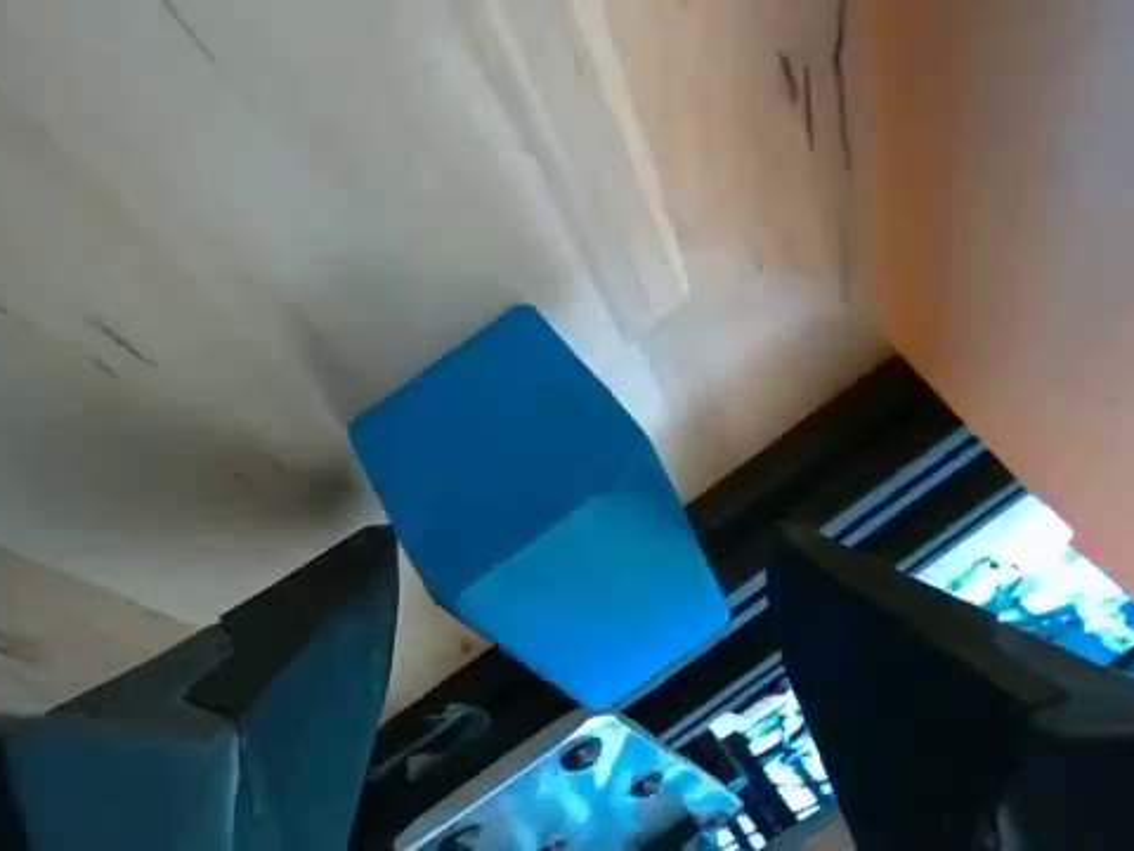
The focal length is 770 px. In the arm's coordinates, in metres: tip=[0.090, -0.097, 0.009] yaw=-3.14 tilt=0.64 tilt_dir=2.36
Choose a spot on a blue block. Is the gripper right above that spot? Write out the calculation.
Blue block: at (544, 507)
Going straight down, the gripper lands at: (580, 559)
Error right in the image ≈ -0.010 m
Error up in the image ≈ 0.024 m
Image right, in the arm's axes = (cos(yaw), sin(yaw)) = (cos(-3.14), sin(-3.14)) = (-1.000, -0.002)
Image up, in the arm's axes = (-sin(yaw), cos(yaw)) = (0.002, -1.000)
Move = error right * image right + error up * image up = -0.010 * (-1.000, -0.002) + 0.024 * (0.002, -1.000) = (0.010, -0.024) m
Target = tip + move = (0.090, -0.097) + (0.010, -0.024) = (0.100, -0.121) m
Length of the move = sqrt(0.010^2 + (-0.024)^2) = 0.026 m
Lined up (within 0.02 m)? 0.026 >= 0.02, so no
